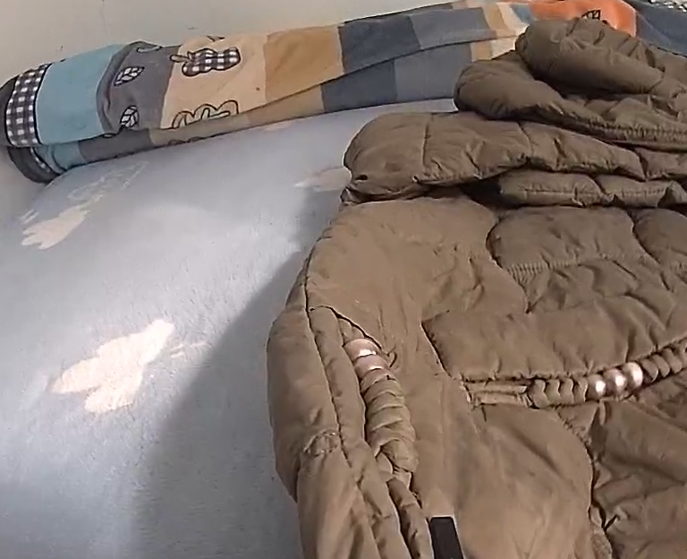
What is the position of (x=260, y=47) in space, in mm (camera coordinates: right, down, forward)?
(-135, -379, 833)

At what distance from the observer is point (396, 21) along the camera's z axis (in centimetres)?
81.4

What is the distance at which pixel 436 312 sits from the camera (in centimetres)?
25.9

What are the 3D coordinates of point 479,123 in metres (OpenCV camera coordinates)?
(0.103, -0.125, 0.413)

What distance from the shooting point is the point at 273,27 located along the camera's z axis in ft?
4.016

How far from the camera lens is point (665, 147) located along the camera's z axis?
1.144 ft

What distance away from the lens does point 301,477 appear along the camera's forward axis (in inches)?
4.78

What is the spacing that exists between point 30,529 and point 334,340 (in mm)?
204

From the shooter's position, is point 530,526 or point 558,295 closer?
point 530,526

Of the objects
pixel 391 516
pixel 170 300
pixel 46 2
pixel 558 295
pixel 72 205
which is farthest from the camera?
pixel 46 2

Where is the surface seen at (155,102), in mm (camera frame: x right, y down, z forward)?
(-292, -286, 804)

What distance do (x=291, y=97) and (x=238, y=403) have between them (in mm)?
638

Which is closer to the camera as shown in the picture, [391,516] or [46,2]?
[391,516]

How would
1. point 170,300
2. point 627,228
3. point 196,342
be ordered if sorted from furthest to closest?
point 170,300 > point 196,342 > point 627,228

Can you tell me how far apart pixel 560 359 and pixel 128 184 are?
680 millimetres

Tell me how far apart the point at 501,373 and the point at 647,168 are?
238mm

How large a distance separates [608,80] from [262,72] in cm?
56.2

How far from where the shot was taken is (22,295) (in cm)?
50.6

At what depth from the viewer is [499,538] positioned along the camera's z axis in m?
0.141

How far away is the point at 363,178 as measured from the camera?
0.398 m

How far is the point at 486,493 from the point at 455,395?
5.4 cm

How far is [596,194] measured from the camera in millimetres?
340

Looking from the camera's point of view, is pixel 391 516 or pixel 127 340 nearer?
pixel 391 516
